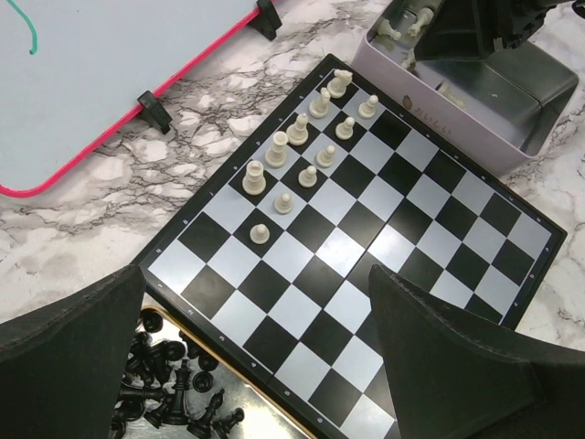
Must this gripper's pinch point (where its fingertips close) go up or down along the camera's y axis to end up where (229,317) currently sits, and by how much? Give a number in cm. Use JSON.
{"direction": "down", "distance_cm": 5.6}

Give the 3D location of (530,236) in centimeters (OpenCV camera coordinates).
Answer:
(21.8, 1.6, 37.1)

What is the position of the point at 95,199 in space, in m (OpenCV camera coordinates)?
(-0.170, -0.017, 0.332)

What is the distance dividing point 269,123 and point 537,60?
0.900 feet

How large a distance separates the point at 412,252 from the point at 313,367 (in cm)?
12.9

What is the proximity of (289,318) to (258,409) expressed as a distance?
0.242ft

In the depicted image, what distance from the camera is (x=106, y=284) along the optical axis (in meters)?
0.116

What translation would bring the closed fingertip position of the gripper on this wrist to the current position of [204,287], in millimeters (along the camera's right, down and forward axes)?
(-56, 33, 162)

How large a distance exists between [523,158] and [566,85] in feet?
0.355

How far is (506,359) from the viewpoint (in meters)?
0.065

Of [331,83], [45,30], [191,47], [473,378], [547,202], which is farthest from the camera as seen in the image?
[547,202]

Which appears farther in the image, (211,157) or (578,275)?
(578,275)

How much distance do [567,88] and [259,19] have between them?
30.8cm

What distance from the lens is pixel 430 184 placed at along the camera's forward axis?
1.212 ft

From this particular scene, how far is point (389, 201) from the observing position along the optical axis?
0.357 metres

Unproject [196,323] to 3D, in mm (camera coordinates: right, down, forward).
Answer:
(-74, 80, 302)

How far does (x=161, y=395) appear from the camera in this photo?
0.950 feet

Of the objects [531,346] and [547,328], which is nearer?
[531,346]

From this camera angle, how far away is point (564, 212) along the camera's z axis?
40.4 cm

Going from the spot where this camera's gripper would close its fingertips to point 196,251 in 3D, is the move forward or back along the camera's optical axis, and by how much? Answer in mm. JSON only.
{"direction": "forward", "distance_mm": 169}

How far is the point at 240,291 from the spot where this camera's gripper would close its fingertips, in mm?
172

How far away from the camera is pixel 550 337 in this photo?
36.4cm

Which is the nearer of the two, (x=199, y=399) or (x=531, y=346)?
(x=531, y=346)

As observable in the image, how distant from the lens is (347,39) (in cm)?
42.1

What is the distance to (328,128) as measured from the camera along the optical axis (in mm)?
368

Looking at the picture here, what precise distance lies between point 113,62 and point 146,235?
0.464 feet

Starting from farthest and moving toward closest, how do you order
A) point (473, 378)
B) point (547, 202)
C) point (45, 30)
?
point (547, 202), point (45, 30), point (473, 378)
